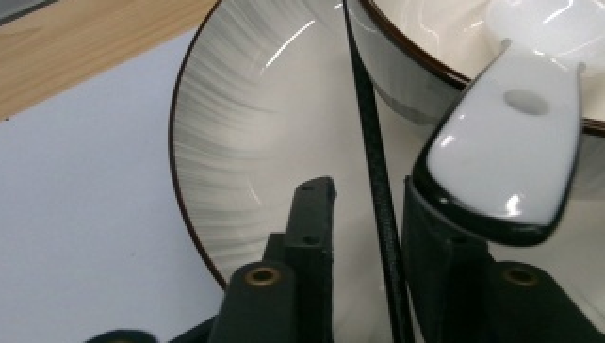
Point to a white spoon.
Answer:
(519, 123)

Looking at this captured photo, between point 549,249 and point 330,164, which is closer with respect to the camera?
point 549,249

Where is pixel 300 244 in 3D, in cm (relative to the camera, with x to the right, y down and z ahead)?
(0.0, 1.3, 7.6)

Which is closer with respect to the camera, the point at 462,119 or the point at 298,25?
the point at 462,119

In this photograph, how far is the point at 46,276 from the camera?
0.485 feet

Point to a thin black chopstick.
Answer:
(377, 198)

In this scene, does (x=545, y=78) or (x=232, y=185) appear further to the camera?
(x=232, y=185)

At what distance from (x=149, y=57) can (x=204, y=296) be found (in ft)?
0.370

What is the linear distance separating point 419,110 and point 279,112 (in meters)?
0.071

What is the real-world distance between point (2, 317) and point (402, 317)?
14.1 centimetres

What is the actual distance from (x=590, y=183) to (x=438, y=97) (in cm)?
3.5

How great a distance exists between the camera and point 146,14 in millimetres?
234

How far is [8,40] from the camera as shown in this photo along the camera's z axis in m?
0.240

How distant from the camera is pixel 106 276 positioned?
144 millimetres

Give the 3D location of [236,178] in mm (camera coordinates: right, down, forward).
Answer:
(-21, 2, 134)

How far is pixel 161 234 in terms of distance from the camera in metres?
0.148

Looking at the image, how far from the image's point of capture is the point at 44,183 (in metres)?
0.166

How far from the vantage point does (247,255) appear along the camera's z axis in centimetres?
11.4

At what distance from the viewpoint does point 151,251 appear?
146 mm
